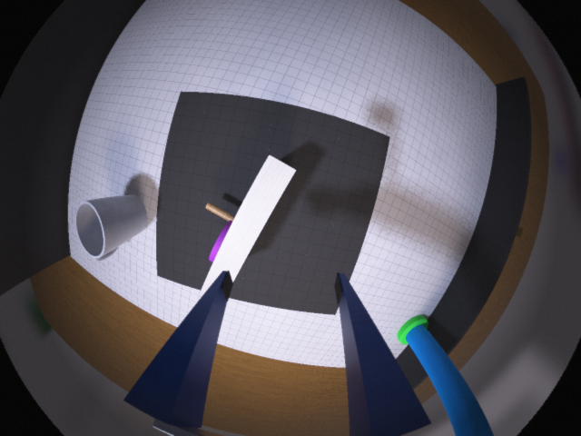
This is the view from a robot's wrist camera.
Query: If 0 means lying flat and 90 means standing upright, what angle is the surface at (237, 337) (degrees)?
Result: 0°.
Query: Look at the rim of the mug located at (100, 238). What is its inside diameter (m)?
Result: 0.08 m.
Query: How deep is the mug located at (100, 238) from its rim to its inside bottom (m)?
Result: 0.11 m.
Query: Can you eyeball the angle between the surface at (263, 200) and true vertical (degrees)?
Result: 90°.
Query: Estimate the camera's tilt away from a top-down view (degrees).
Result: 13°.
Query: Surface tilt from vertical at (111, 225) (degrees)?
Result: 1°.
